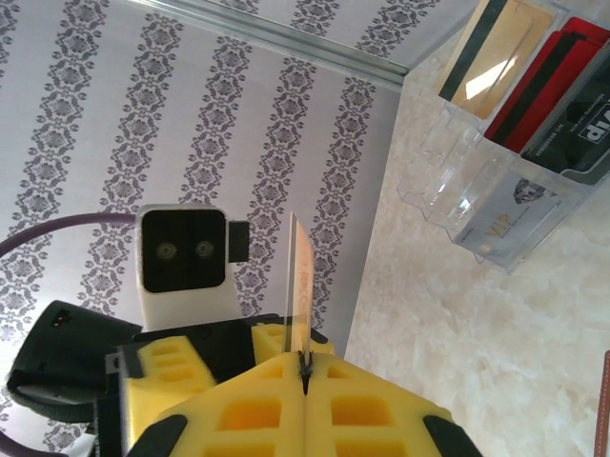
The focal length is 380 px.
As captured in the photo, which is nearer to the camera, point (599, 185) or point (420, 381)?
point (599, 185)

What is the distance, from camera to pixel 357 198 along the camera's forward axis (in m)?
0.79

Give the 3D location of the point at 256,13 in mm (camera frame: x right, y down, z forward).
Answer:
(-92, -415, 705)

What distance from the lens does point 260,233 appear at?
75.0cm

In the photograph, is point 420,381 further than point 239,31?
No

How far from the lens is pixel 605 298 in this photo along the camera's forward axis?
0.854 ft

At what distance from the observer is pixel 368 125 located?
79.0 cm

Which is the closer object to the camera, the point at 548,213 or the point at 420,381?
the point at 548,213

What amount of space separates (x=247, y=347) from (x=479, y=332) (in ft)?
0.93

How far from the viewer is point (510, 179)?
30.6cm

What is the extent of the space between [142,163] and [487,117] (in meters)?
0.60

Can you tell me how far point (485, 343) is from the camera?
0.36 m

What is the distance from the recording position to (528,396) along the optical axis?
303 millimetres

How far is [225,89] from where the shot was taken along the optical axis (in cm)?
73.2

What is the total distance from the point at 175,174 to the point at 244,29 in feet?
1.02

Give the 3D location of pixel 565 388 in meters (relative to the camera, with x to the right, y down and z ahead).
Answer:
(0.192, 0.116, 0.274)

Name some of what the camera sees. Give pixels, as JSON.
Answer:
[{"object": "thin orange plastic card", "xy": [300, 276]}]

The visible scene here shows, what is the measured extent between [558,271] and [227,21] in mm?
695
